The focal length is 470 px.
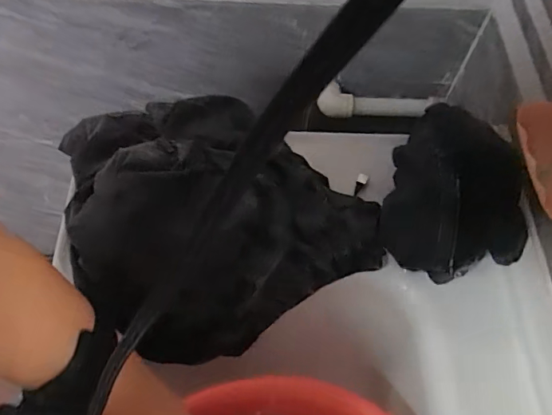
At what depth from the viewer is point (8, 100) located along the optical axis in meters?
0.791

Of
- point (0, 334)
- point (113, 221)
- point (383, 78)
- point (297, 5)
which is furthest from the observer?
point (383, 78)

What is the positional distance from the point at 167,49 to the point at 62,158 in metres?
0.385

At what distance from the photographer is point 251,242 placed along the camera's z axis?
0.480 m

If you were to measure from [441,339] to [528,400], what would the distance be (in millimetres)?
88

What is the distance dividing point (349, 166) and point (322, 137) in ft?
0.191

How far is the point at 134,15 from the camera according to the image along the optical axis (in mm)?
648

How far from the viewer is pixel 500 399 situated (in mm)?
437

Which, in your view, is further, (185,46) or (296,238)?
(185,46)

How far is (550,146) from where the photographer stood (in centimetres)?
39.9

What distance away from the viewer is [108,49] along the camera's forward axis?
2.294 ft

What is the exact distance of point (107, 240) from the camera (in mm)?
450

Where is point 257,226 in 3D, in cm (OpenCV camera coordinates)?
(-1.9, 1.9, 48.2)

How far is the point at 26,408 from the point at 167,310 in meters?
0.177

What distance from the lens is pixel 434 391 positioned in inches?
18.14

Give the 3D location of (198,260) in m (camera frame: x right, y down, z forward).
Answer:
(-0.077, 0.052, 0.468)

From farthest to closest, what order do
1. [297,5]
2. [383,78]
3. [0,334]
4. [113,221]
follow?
1. [383,78]
2. [297,5]
3. [113,221]
4. [0,334]

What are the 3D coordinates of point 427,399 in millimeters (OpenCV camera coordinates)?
(147, 187, 461)

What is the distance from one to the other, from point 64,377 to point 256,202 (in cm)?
23.9

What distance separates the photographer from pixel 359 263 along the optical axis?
1.631 feet

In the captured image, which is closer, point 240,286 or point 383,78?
point 240,286

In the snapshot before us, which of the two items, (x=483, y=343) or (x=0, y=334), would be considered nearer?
(x=0, y=334)

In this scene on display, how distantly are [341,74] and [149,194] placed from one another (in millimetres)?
436
